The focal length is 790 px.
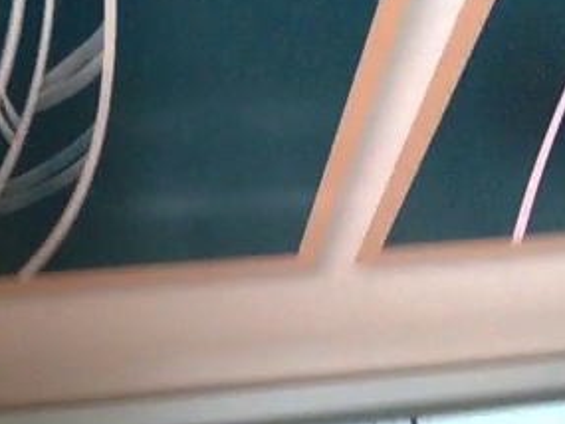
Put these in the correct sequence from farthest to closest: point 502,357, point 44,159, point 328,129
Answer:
1. point 502,357
2. point 328,129
3. point 44,159

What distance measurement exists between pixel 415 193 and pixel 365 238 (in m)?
0.035

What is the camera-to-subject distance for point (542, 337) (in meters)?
0.509

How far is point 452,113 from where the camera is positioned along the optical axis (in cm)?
33.4

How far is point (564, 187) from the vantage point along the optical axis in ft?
1.292

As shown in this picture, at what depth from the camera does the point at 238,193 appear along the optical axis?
340mm

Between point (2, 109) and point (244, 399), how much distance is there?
0.832ft

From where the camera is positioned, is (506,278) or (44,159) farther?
(506,278)

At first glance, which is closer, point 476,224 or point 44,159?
point 44,159

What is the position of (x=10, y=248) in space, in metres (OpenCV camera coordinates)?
(-0.119, 0.016, 0.332)

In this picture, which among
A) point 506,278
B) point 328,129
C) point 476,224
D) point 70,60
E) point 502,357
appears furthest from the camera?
point 502,357

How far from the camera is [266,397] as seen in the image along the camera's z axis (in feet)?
1.531

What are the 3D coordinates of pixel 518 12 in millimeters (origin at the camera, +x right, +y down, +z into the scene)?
(83, -71, 299)

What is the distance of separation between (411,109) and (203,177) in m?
0.087

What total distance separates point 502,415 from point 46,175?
31.5 centimetres

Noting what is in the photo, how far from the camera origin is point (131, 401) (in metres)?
0.447

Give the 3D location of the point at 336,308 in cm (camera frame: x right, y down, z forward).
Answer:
(2.8, 5.2, 43.2)

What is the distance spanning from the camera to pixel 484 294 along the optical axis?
0.455 metres

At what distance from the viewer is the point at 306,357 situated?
469 mm

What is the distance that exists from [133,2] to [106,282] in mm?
158

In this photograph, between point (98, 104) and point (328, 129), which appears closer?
point (98, 104)

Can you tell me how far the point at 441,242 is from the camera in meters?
0.407

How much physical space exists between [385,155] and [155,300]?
0.439 ft
